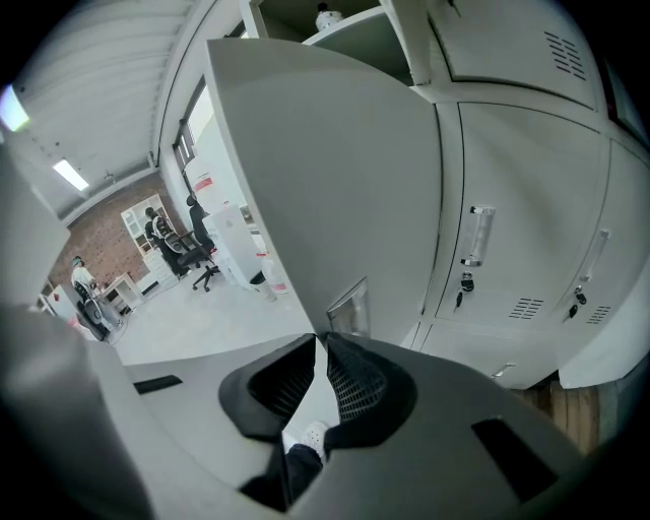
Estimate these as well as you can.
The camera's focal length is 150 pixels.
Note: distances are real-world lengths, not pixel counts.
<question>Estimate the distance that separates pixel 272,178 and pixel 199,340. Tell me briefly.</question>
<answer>approx 1.680 meters</answer>
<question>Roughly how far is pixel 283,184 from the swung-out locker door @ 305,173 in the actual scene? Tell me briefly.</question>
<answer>approx 0.015 meters</answer>
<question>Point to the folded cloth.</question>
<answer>I don't see the folded cloth anywhere in the frame.</answer>
